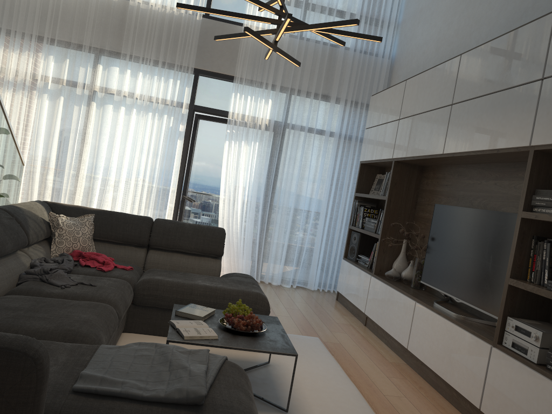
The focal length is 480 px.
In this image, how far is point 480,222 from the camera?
3442 mm

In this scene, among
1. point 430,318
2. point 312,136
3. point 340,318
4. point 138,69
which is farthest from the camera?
point 312,136

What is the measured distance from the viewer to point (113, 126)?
5.56 metres

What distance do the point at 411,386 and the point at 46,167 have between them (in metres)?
4.55

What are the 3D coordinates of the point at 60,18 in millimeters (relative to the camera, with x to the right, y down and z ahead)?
(-2407, -2112, 5344)

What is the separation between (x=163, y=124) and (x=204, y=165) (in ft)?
2.49

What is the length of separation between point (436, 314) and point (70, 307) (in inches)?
96.3

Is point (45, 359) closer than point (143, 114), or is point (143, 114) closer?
point (45, 359)

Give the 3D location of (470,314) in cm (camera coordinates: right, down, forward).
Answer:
(145, 80, 357)

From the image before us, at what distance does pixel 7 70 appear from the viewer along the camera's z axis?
5.31 meters

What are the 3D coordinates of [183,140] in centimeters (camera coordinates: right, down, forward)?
(-110, -79, 571)

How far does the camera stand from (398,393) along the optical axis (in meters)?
3.17

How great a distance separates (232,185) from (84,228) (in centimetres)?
215

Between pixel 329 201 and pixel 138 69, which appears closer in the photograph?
pixel 138 69

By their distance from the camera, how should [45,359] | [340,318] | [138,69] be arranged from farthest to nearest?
1. [138,69]
2. [340,318]
3. [45,359]

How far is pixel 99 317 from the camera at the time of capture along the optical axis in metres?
2.43

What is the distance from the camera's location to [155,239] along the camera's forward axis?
4.09 m

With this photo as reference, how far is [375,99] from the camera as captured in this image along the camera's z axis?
18.0 feet

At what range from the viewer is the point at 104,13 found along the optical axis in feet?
18.2

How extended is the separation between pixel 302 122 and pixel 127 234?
9.19 ft

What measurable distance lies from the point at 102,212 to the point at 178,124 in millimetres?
1982

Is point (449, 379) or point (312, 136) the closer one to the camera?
point (449, 379)

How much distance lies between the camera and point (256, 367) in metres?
3.17
